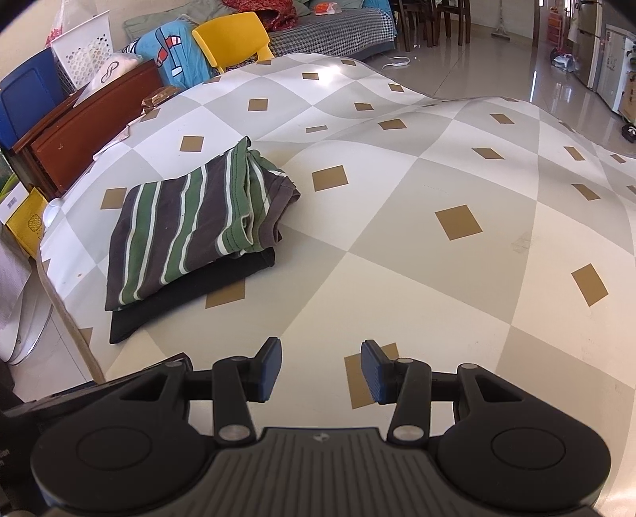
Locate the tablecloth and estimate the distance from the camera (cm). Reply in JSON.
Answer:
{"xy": [457, 239], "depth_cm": 28.3}

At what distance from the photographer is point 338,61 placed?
73.7 cm

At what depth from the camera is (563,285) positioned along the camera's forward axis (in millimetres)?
228

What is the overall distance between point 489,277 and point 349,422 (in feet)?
0.602

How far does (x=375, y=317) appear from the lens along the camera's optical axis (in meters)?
0.248

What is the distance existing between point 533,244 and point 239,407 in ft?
1.075

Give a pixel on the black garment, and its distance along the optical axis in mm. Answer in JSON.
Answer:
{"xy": [165, 300], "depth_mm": 286}

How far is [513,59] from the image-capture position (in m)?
1.804

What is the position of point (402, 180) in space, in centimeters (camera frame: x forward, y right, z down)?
(34.7, 10.2, -11.9)

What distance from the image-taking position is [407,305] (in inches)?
9.84

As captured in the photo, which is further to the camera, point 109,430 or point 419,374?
point 419,374

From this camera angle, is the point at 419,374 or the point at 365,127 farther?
the point at 365,127

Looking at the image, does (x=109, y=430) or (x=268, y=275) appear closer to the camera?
(x=109, y=430)

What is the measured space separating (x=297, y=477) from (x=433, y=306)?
226mm

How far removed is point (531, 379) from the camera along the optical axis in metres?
0.188

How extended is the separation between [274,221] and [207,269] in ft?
0.271

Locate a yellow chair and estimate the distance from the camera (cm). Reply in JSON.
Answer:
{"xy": [235, 40], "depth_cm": 67.5}

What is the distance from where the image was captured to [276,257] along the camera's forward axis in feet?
1.002

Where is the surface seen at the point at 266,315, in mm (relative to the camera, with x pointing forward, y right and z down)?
(265, -49, 36)

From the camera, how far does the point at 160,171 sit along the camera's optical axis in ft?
1.533

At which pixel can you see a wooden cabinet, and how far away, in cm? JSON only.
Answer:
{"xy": [88, 131], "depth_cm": 52.3}
